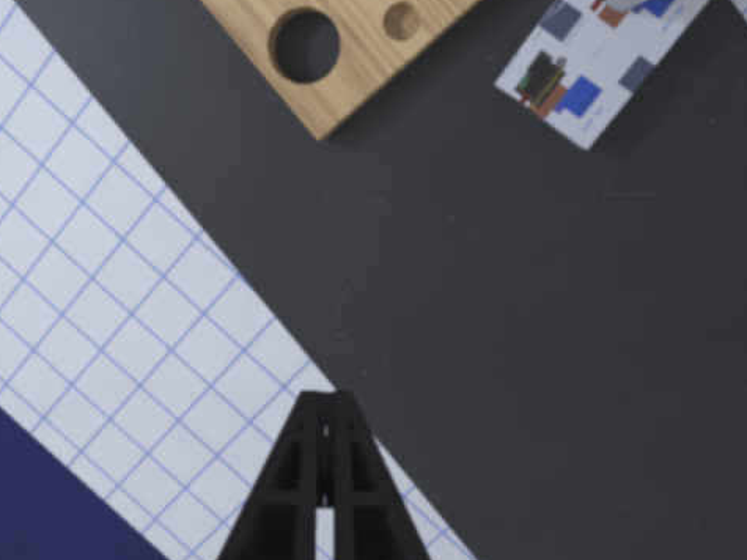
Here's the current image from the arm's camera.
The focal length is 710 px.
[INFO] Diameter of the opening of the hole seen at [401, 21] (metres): 0.018 m
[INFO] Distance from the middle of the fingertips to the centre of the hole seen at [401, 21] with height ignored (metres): 0.103 m
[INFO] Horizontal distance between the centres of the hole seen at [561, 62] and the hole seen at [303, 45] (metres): 0.122 m
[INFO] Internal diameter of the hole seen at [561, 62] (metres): 0.005 m
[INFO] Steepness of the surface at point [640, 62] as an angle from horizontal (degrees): 0°
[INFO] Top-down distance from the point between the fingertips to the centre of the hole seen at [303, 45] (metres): 0.104 m
